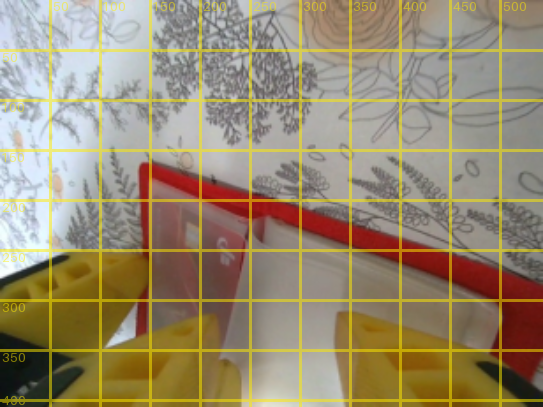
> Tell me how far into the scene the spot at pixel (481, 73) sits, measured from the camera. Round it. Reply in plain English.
Roughly 0.08 meters from the viewpoint.
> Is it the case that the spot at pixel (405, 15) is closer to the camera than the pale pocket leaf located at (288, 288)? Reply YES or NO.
YES.
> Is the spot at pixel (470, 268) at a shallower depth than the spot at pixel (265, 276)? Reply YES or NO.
YES.
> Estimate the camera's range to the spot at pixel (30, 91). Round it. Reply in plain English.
0.21 meters from the camera.
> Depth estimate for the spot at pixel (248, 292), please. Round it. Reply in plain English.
About 0.13 meters from the camera.
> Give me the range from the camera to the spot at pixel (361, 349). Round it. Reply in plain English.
0.07 meters from the camera.
